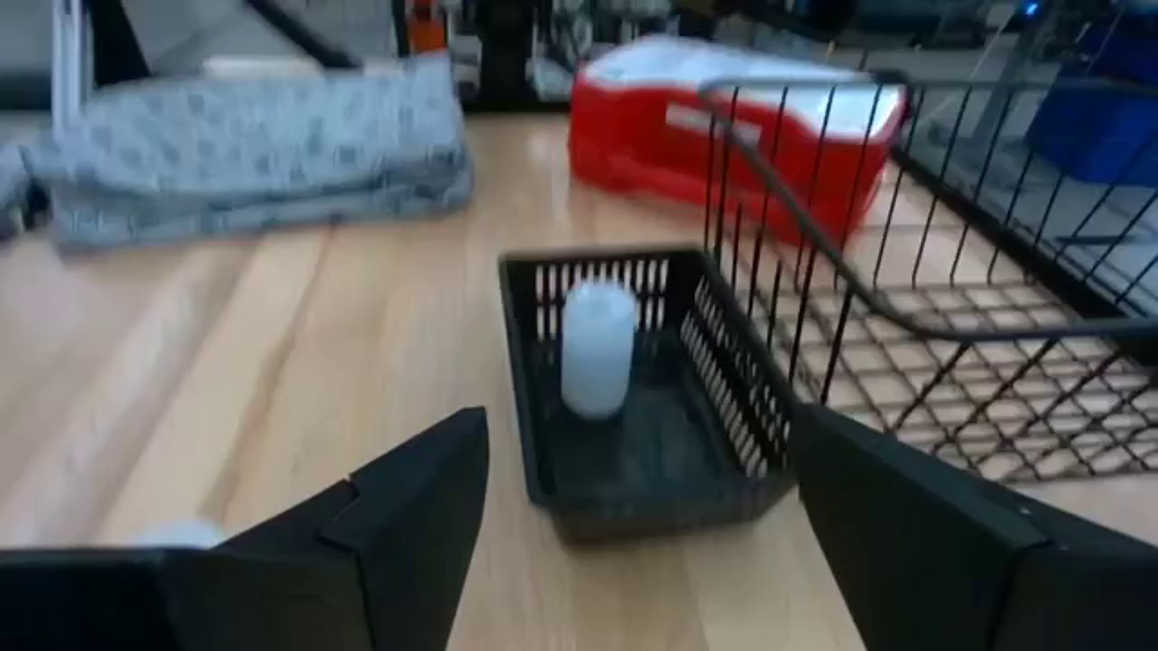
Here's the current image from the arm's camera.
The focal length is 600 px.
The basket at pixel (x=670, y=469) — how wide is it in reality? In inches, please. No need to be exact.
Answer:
4 in, roughly.
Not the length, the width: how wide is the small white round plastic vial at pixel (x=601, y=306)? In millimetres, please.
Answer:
32 mm, roughly.
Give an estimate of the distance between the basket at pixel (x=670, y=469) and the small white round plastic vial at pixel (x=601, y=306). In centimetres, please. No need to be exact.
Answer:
That's roughly 8 cm.
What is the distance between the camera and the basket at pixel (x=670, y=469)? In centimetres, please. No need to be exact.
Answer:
It's about 27 cm away.
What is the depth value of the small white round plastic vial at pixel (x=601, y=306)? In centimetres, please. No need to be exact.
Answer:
About 27 cm.
